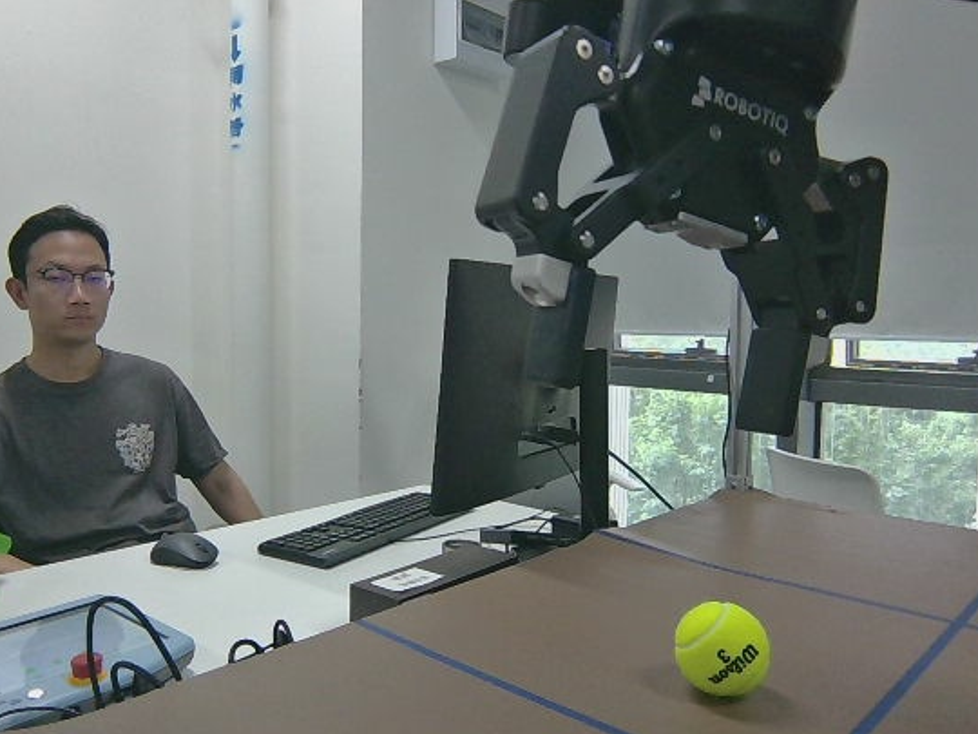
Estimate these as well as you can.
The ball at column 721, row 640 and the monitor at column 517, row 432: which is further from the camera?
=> Farther: the monitor
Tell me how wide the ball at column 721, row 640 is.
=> About 6.6 cm, judging by the image.
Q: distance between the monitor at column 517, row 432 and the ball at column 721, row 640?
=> Around 55.7 cm.
